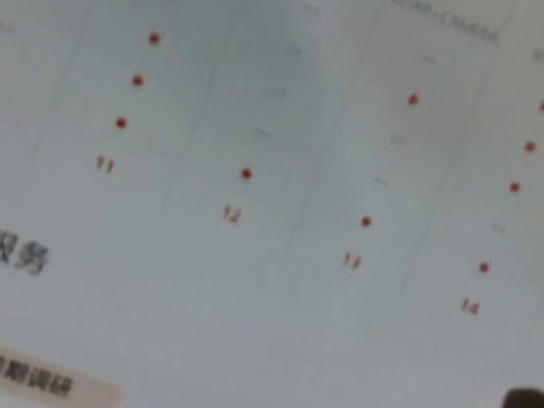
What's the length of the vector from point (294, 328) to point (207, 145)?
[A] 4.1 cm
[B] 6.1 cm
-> [A]
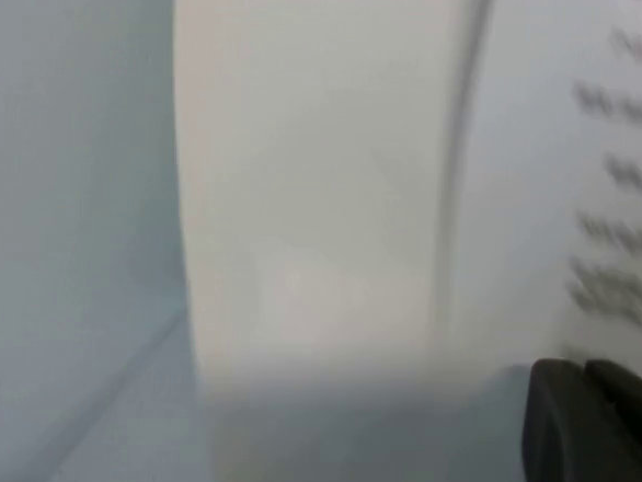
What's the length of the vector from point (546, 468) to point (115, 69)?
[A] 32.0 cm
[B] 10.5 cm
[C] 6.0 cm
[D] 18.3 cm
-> [A]
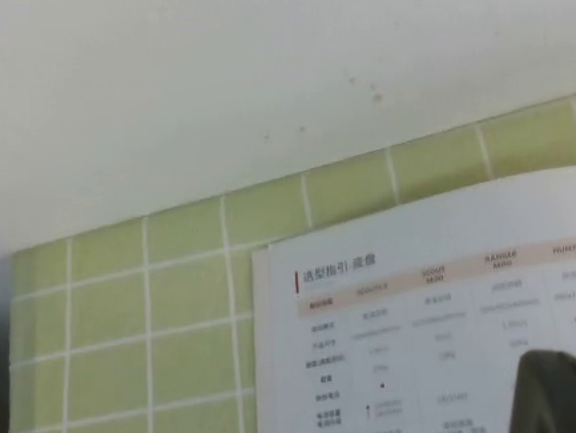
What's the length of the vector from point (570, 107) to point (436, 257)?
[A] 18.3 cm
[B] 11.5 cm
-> [B]
